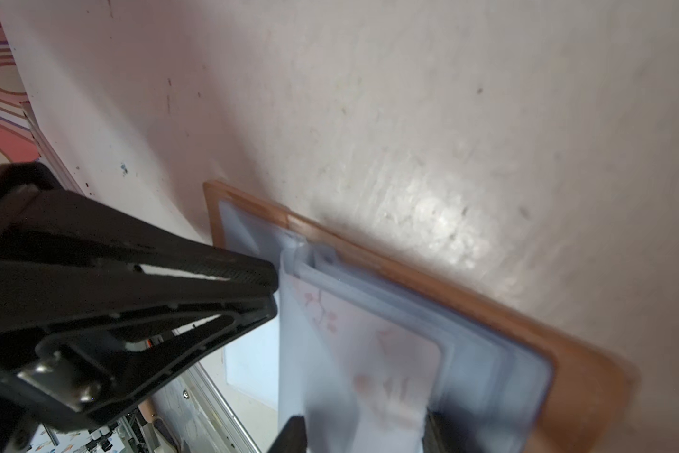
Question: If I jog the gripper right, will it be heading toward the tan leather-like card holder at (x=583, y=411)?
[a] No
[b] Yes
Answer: b

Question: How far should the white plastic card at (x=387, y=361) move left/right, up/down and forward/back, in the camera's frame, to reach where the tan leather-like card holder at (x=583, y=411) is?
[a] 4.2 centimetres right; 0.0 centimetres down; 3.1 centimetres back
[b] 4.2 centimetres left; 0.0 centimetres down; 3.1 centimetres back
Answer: a

